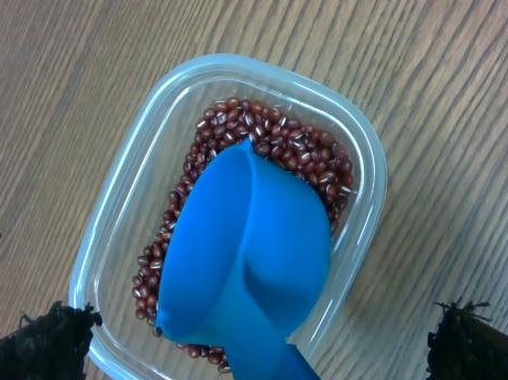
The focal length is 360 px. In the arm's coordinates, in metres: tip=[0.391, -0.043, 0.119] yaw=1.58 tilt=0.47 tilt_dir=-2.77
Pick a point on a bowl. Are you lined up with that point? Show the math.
Bowl: at (141, 360)
Spot straight below the gripper: (285, 291)
Error right in the image ≈ -0.073 m
Error up in the image ≈ -0.043 m
Image right, in the arm's axes = (cos(yaw), sin(yaw)) = (cos(1.58), sin(1.58)) = (-0.009, 1.000)
Image up, in the arm's axes = (-sin(yaw), cos(yaw)) = (-1.000, -0.009)
Move = error right × image right + error up × image up = -0.073 × (-0.009, 1.000) + (-0.043) × (-1.000, -0.009) = (0.044, -0.073) m
Goal = tip + move = (0.391, -0.043) + (0.044, -0.073) = (0.435, -0.116) m
Distance to move = √(0.044² + (-0.073)²) = 0.085 m
Lined up (within 0.02 m)? 0.085 ≥ 0.02, so no
